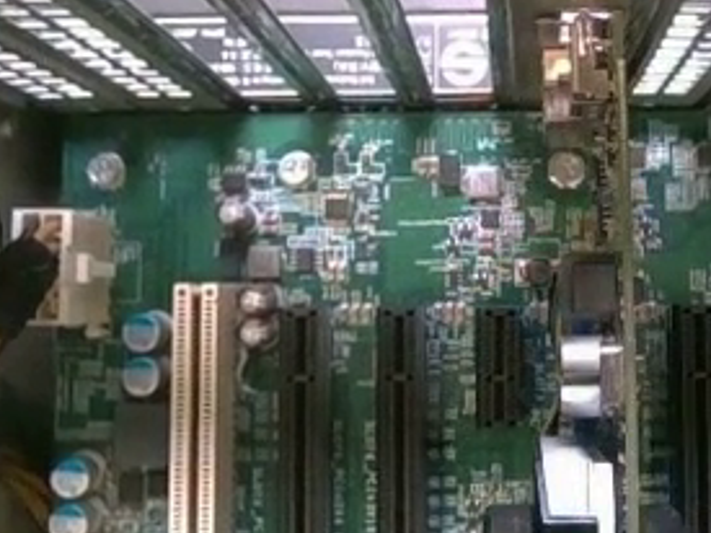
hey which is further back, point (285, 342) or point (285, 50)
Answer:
Between point (285, 342) and point (285, 50), the one lying at greater depth is point (285, 342).
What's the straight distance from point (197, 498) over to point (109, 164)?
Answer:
Point (197, 498) and point (109, 164) are 7.3 cm apart.
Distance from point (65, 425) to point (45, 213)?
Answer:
A straight line from point (45, 213) to point (65, 425) would be 4.8 cm long.
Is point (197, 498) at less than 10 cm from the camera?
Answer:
No.
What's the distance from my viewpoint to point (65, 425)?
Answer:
In camera coordinates, point (65, 425) has a depth of 22.7 cm.
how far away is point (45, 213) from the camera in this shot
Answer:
The z-distance from the camera to point (45, 213) is 20.7 cm.
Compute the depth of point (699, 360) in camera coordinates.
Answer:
Point (699, 360) has a depth from the camera of 20.5 cm.
